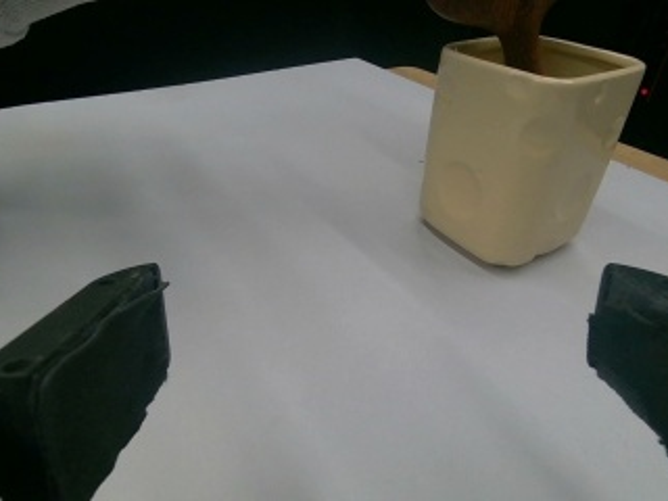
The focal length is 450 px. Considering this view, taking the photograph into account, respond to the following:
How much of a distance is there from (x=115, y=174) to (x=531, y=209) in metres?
0.29

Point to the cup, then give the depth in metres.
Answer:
[525, 147], 0.213 metres

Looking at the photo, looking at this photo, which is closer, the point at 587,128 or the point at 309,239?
the point at 587,128

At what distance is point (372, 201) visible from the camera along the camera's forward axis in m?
0.32

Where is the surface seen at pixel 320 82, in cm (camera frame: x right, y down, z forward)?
(-1.6, -20.0, 53.9)

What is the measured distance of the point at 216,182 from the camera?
0.34m

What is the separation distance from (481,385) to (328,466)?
7.6 centimetres

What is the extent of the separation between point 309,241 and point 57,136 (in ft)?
0.88

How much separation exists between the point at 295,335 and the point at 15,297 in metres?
0.15

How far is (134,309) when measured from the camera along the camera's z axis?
3.05 inches

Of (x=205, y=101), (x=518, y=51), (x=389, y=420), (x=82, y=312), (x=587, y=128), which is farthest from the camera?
(x=205, y=101)

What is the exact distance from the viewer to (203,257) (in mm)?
269

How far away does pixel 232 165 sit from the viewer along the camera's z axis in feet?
1.20

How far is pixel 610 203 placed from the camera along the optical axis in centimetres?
32.9

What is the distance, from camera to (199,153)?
0.38 m

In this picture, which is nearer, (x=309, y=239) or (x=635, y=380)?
(x=635, y=380)

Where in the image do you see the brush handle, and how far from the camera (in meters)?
(522, 32), 0.231 meters

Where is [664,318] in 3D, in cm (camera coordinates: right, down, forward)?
(5.3, 1.1, 7.1)

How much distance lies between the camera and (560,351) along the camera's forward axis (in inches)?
8.43
